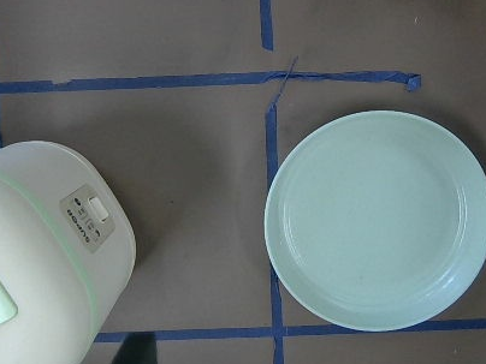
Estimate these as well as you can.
so is the plate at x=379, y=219 left of the tool tip or what
[a] No
[b] Yes
=> [a] No
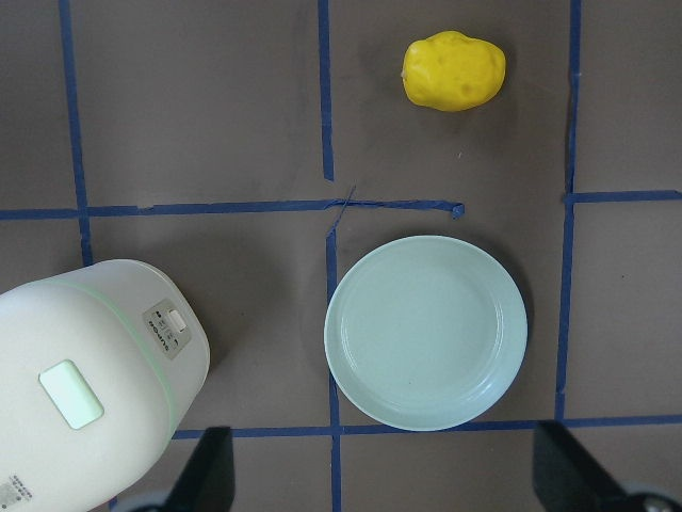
so is the plate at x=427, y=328 left of the tool tip or what
[a] Yes
[b] No
=> [b] No
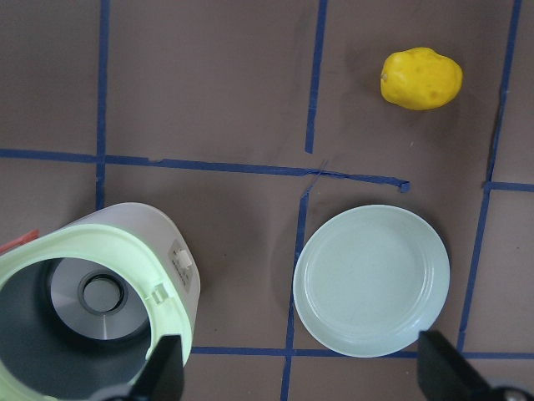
so is the plate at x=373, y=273 left of the tool tip or what
[a] No
[b] Yes
=> [a] No
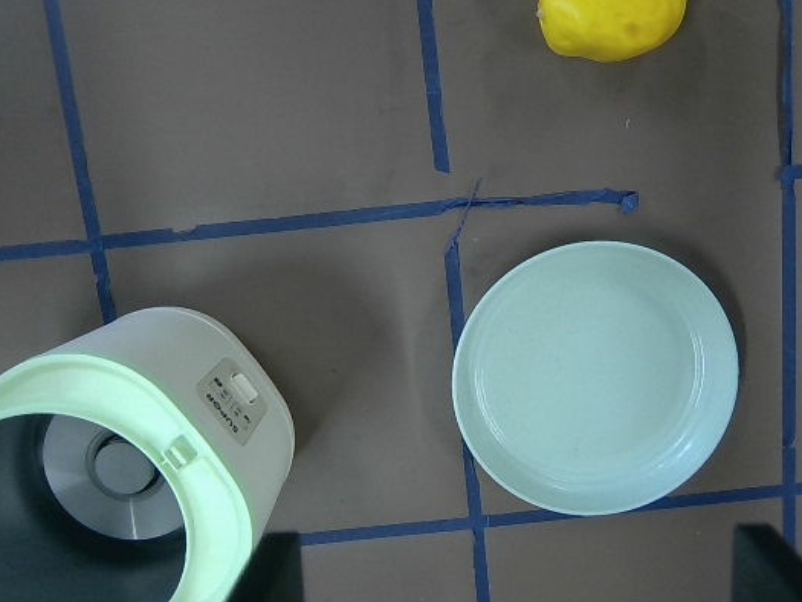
so is the plate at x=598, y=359 left of the tool tip or what
[a] Yes
[b] No
=> [b] No
